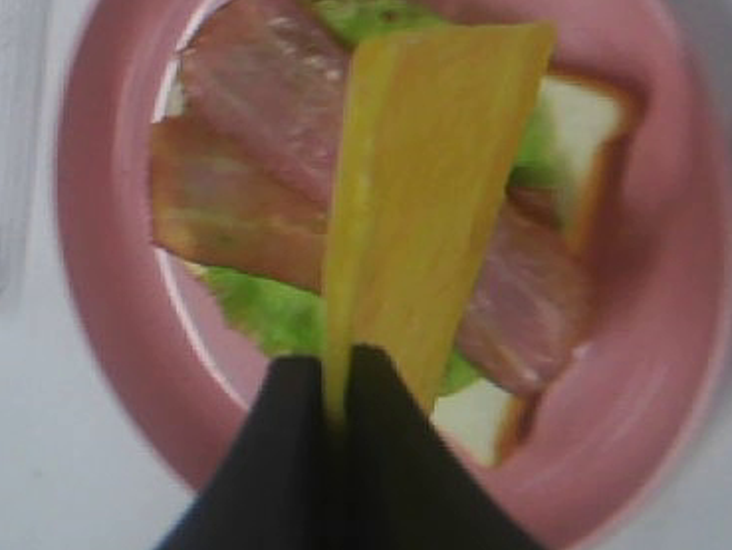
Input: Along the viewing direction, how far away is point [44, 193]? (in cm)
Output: Roughly 35.5 cm.
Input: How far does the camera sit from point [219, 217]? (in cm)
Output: Roughly 29.1 cm.
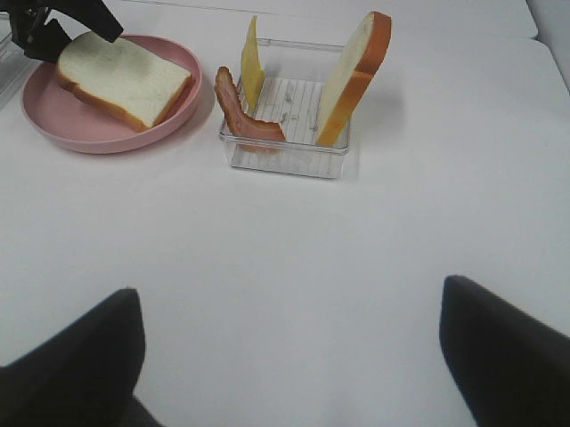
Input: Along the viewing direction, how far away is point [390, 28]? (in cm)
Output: Roughly 42.1 cm.
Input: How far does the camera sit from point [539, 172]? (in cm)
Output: Roughly 48.4 cm.
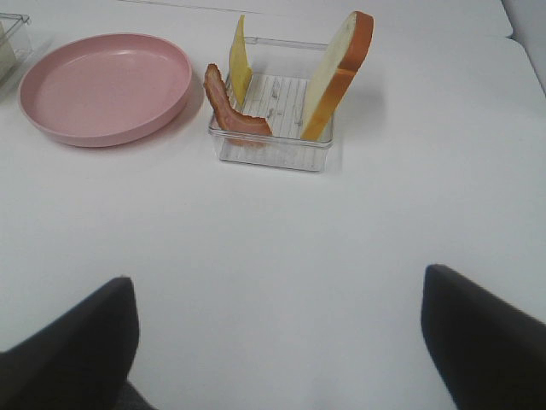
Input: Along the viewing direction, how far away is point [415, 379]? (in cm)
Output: Roughly 33.4 cm.
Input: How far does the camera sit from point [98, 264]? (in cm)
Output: Roughly 39.6 cm.
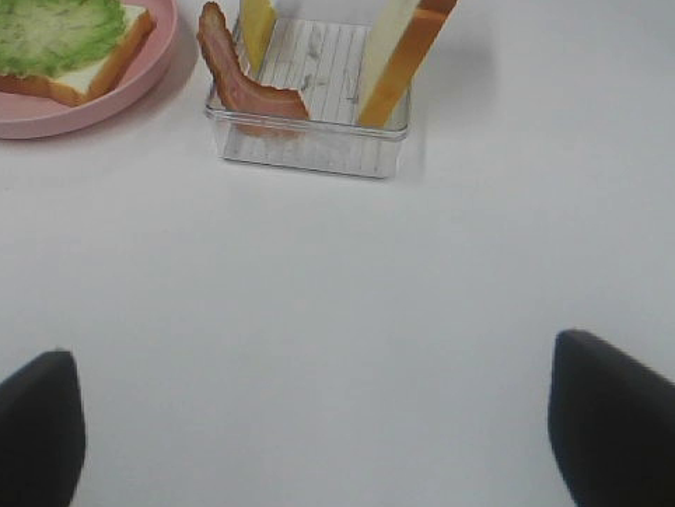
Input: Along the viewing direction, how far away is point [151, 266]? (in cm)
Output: Roughly 42.2 cm.
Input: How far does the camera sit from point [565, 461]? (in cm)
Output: Roughly 12.0 cm.
